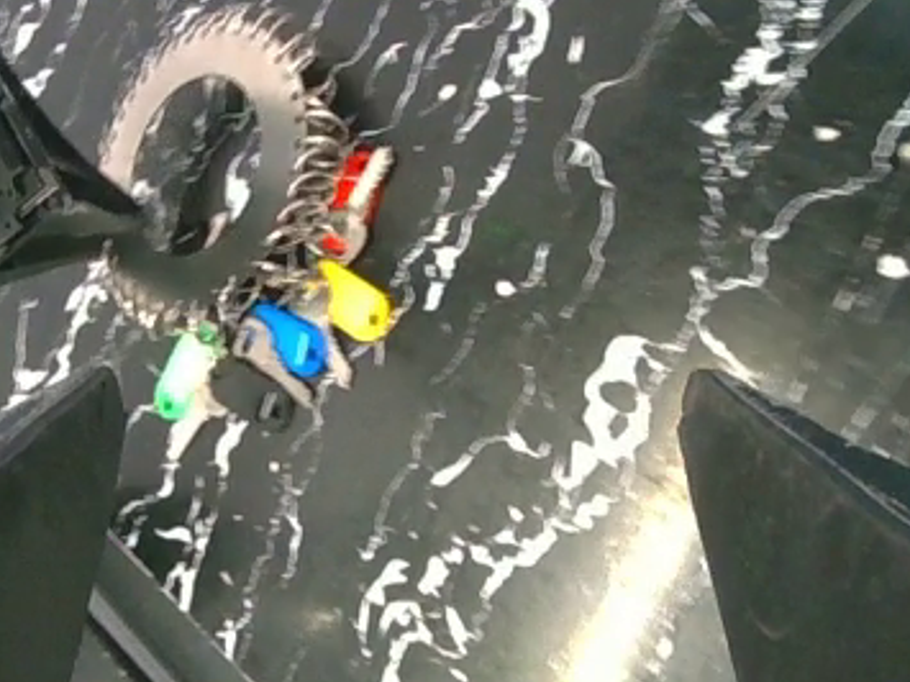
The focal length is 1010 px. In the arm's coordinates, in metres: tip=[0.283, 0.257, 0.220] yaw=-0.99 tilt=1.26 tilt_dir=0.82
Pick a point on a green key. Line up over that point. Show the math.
Green key: at (198, 349)
Spot straight below the gripper: (803, 486)
Error right in the image ≈ -0.249 m
Error up in the image ≈ 0.074 m
Image right, in the arm's axes = (cos(yaw), sin(yaw)) = (cos(-0.99), sin(-0.99)) = (0.549, -0.836)
Image up, in the arm's axes = (-sin(yaw), cos(yaw)) = (0.836, 0.549)
Move = error right × image right + error up × image up = -0.249 × (0.549, -0.836) + 0.074 × (0.836, 0.549) = (-0.075, 0.249) m
Target = tip + move = (0.283, 0.257) + (-0.075, 0.249) = (0.208, 0.506) m
Distance to move = √((-0.075)² + 0.249²) = 0.260 m
Lined up before the move (within 0.02 m)? 0.260 ≥ 0.02, so no
